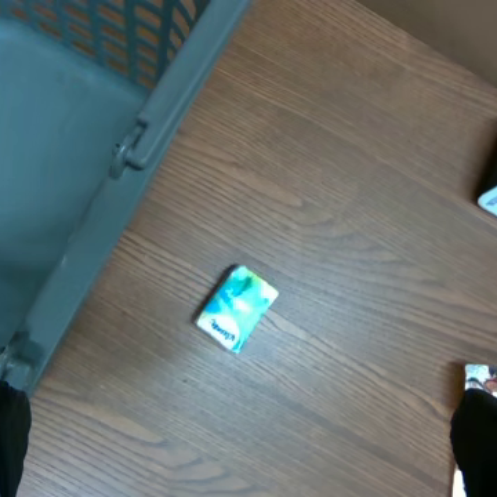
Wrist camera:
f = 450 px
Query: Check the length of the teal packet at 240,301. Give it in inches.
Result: I'd put the teal packet at 240,301 at 2.9 in.
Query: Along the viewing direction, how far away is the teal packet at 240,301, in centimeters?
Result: Somewhere near 43.5 cm.
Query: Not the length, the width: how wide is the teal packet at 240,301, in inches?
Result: Somewhere near 1.9 in.
